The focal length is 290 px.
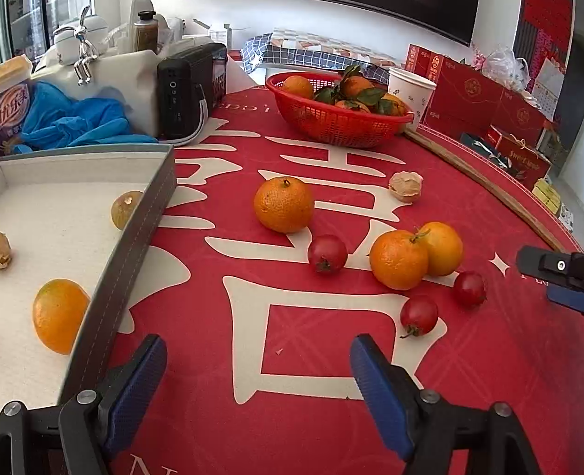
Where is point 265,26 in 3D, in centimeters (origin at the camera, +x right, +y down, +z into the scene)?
(-11.3, -130.8, 140.6)

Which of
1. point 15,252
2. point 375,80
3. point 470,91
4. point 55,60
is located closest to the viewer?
point 15,252

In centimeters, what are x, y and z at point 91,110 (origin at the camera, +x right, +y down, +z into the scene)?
(-18.9, -13.2, 20.8)

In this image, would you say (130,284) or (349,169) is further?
(349,169)

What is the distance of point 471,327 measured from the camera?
0.15m

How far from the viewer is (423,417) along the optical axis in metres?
0.06

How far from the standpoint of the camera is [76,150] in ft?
0.57

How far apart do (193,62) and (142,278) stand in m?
0.20

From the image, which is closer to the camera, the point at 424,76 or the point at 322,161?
the point at 322,161

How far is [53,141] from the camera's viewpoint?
0.633 feet

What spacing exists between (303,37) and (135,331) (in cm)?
169.4

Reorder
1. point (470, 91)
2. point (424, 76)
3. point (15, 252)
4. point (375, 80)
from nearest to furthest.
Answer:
point (15, 252) → point (470, 91) → point (424, 76) → point (375, 80)

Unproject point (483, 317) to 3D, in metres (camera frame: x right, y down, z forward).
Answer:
(0.133, 0.050, 0.158)

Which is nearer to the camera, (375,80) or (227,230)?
(227,230)

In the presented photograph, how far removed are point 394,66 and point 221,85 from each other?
4.595 feet

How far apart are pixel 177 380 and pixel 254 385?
0.114ft

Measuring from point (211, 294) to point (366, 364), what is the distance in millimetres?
87

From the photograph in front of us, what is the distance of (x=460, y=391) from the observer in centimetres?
11.9

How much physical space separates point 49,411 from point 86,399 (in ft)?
0.05

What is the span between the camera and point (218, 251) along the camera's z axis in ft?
0.54

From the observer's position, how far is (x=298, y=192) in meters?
0.17

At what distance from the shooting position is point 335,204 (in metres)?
0.21

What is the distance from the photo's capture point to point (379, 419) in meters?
0.08
